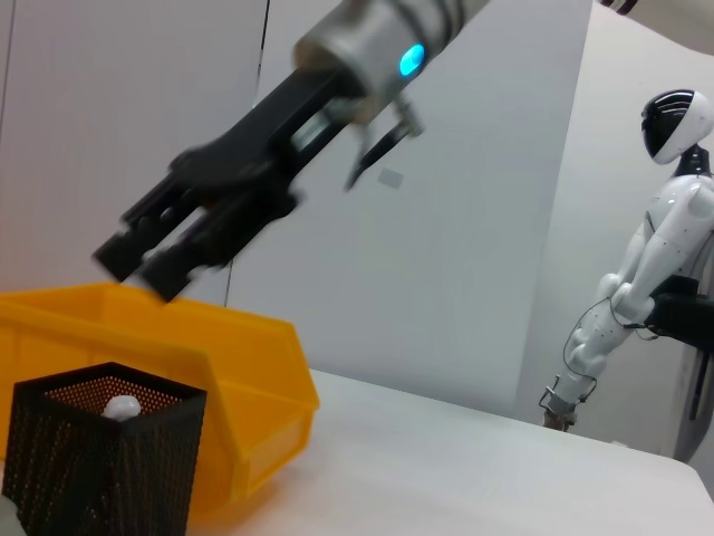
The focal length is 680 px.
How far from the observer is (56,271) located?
612mm

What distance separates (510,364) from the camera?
853 millimetres

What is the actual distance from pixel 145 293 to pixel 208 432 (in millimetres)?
201

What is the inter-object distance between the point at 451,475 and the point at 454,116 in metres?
0.440

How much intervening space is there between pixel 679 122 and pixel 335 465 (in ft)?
5.485

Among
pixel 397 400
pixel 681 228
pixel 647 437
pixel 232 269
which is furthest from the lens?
pixel 647 437

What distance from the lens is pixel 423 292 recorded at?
0.868m

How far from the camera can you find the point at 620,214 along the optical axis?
2.334m

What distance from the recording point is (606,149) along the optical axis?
2.324m

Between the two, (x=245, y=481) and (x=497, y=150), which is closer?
(x=245, y=481)

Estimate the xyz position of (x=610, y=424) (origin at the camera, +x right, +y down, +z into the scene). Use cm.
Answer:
(86.5, 51.1, 227.0)

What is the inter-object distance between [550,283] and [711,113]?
781 millimetres

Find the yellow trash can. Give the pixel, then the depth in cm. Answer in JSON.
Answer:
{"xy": [240, 370], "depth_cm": 56.1}

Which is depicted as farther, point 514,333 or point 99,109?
point 514,333

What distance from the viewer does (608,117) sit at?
2311 millimetres

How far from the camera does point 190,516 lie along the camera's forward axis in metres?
0.443

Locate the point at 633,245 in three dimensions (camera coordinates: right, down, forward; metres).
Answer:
(0.847, -0.076, 2.046)

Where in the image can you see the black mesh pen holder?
[102, 475]

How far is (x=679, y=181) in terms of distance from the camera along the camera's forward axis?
1.831 meters
